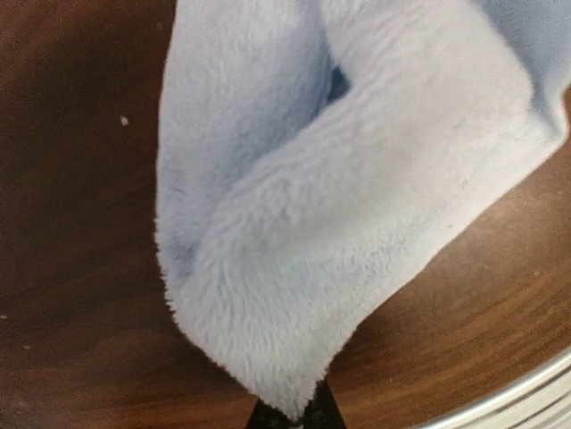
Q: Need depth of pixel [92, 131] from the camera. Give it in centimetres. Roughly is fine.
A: The distance from the camera to pixel [92, 131] is 8 centimetres.
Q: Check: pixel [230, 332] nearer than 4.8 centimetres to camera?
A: No.
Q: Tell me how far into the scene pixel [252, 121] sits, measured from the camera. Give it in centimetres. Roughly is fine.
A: From the lens, pixel [252, 121] is about 8 centimetres away.
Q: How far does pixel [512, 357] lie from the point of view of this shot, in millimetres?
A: Seen from the camera, pixel [512, 357] lies at a depth of 101 millimetres.
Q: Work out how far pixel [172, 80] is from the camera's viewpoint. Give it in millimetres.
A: The depth of pixel [172, 80] is 76 millimetres.
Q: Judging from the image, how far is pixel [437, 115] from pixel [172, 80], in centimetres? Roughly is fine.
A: Pixel [437, 115] and pixel [172, 80] are 8 centimetres apart.
